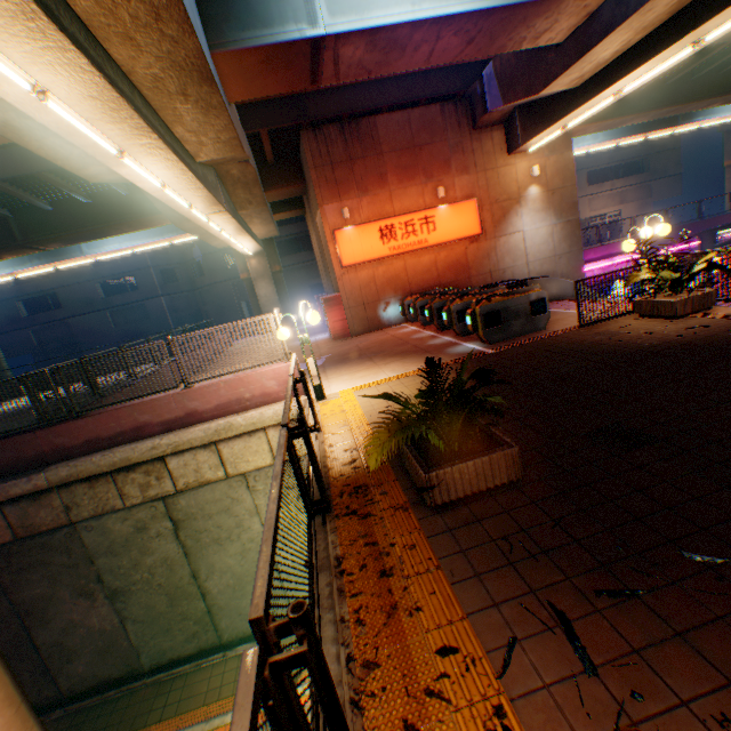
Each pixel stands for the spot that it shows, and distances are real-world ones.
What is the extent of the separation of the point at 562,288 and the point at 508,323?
5447mm

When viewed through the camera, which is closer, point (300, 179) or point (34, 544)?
point (34, 544)

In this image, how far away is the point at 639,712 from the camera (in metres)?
1.90

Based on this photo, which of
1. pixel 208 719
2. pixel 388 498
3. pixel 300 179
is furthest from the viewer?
pixel 300 179

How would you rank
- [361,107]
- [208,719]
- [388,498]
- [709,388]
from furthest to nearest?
[361,107] → [208,719] → [709,388] → [388,498]

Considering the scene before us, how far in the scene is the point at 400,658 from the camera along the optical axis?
8.00 feet

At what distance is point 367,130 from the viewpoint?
1548 centimetres

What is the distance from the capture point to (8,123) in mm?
6965

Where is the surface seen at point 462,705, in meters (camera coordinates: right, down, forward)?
(0.56, 1.96, 2.10)

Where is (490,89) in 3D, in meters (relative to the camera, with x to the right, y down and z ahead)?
(4.87, -10.74, 14.23)

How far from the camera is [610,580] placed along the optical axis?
8.61 feet

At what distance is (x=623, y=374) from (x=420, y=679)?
565 cm

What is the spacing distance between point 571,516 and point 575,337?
643 centimetres

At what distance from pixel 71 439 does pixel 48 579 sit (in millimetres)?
3561

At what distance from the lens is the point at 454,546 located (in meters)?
3.28

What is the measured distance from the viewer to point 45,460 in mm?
8383

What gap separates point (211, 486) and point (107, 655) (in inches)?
209

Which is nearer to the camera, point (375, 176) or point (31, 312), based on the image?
point (375, 176)

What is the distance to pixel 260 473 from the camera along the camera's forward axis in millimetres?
9102

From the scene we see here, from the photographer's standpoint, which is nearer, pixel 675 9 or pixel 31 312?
pixel 675 9

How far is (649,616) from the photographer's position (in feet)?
7.66

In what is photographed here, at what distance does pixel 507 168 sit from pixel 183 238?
19710 millimetres

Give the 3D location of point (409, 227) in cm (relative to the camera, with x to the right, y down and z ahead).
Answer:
(197, -616, 1636)
